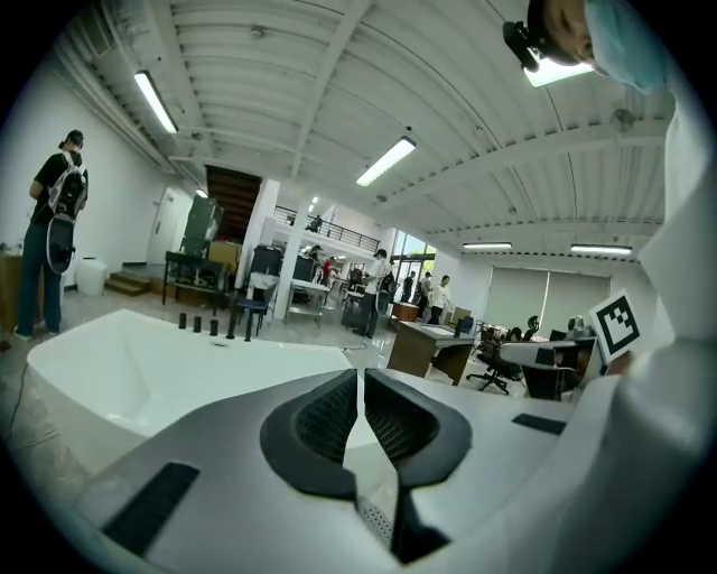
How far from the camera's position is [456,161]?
5.736 ft

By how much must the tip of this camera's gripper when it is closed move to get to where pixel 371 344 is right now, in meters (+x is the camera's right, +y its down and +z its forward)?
(0.207, 1.020, 2.848)

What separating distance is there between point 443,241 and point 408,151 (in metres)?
3.882

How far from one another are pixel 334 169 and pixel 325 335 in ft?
9.586

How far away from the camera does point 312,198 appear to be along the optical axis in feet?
10.092

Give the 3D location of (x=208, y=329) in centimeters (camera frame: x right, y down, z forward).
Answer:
(-194.3, 56.5, 172.7)

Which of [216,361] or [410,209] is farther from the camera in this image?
[410,209]

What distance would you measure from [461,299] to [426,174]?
14.384ft

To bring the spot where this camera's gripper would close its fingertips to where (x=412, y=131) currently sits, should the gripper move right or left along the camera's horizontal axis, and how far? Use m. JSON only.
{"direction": "right", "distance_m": 0.601}

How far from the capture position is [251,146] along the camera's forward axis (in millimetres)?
2105

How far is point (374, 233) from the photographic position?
5.235m

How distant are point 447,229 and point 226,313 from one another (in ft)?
16.737

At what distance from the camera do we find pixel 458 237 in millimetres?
3920

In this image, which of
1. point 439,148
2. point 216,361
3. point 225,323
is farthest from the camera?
point 225,323

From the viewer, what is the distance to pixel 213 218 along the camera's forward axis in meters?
2.545

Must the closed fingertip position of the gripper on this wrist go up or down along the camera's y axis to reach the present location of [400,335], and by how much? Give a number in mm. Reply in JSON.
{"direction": "down", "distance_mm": 444}

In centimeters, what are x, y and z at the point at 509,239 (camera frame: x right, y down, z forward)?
(346.8, -106.9, 310.1)

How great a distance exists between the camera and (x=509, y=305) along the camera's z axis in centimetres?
407.8

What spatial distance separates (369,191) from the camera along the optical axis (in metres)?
3.168

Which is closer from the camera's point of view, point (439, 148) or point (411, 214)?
point (439, 148)

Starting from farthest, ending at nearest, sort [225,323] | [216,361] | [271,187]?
[271,187] → [225,323] → [216,361]

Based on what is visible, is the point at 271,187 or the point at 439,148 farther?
the point at 271,187

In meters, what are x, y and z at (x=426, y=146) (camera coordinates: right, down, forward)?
(0.821, -1.713, 1.657)

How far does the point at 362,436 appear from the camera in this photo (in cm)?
43.4

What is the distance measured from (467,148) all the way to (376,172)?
3.870 feet

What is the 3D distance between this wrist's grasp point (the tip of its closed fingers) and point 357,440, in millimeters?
526

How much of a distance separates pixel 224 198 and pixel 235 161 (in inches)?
43.62
